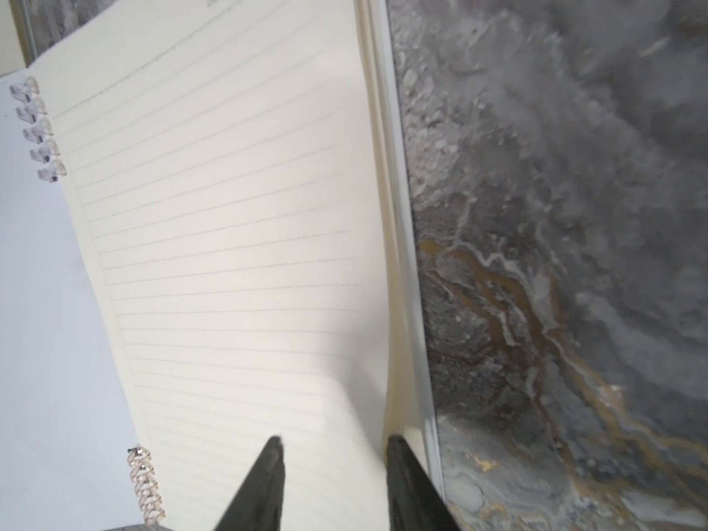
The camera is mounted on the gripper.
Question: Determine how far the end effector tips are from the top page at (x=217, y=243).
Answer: 8.9 centimeters

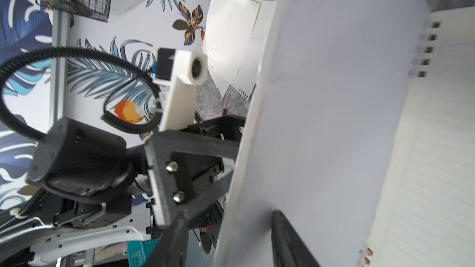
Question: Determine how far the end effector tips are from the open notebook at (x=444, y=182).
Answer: 17.9 centimeters

